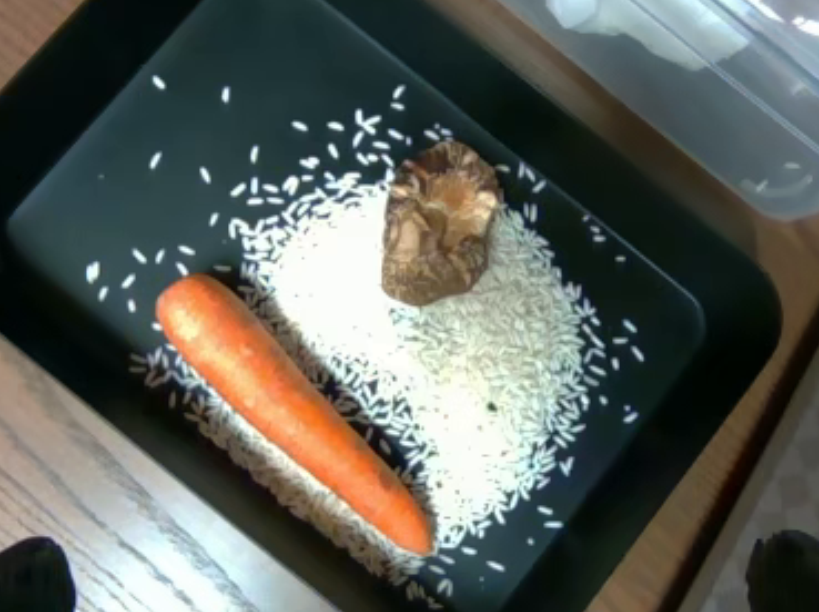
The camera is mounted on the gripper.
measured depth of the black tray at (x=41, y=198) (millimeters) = 284
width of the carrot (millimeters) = 24
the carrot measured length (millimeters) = 128
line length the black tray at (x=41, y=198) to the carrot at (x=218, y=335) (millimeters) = 101
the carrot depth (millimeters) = 253
